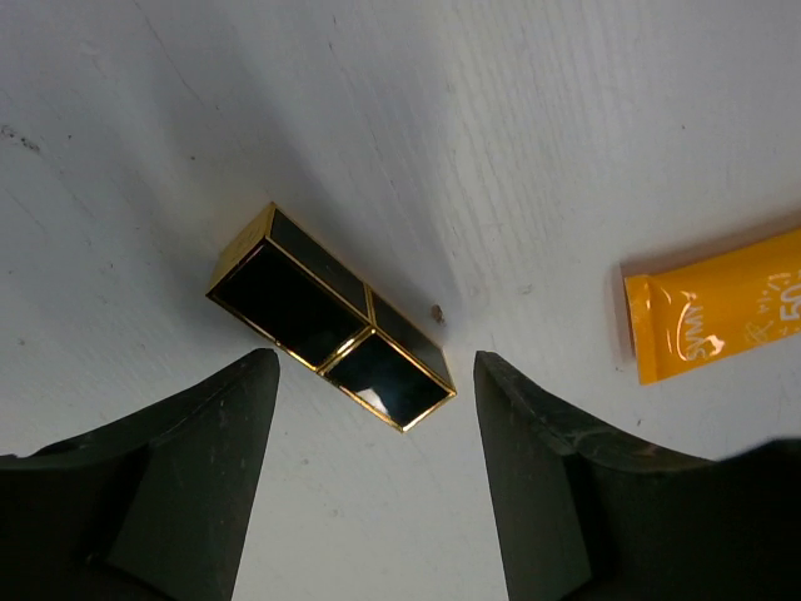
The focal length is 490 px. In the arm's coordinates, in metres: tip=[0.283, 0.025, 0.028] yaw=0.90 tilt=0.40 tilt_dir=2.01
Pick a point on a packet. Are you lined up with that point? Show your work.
Packet: at (698, 313)
Spot straight below the gripper: (373, 360)
Gap right in the picture ≈ 0.104 m
Gap up in the picture ≈ 0.009 m
Picture right, in the arm's axes = (cos(yaw), sin(yaw)) = (cos(0.90), sin(0.90)) = (0.622, 0.783)
Picture up, in the arm's axes = (-sin(yaw), cos(yaw)) = (-0.783, 0.622)
Move = gap right × picture right + gap up × picture up = 0.104 × (0.622, 0.783) + 0.009 × (-0.783, 0.622) = (0.058, 0.087) m
Goal = tip + move = (0.283, 0.025) + (0.058, 0.087) = (0.341, 0.112) m
Distance to move = √(0.058² + 0.087²) = 0.105 m
Lined up (within 0.02 m)? 0.105 ≥ 0.02, so no
